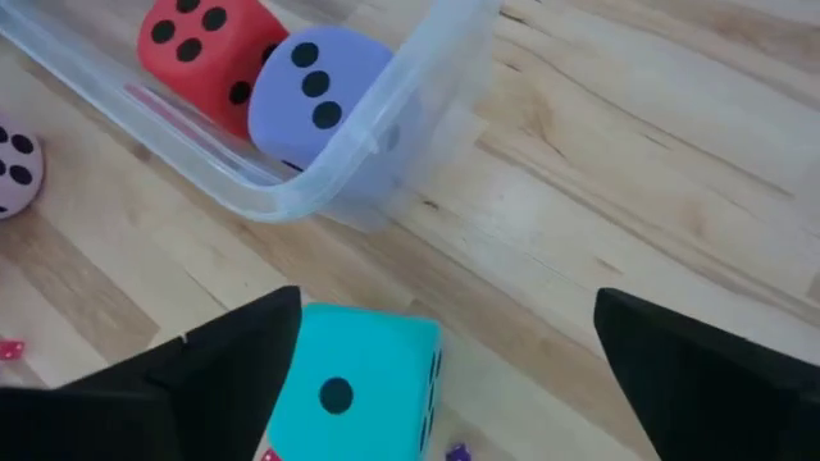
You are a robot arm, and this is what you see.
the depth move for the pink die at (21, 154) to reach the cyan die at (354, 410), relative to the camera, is closer
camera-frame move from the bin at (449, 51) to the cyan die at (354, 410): 2 inches to the left, 6 inches down and 2 inches forward
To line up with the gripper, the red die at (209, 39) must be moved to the right in this image.
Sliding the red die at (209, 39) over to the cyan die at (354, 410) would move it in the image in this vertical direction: down.
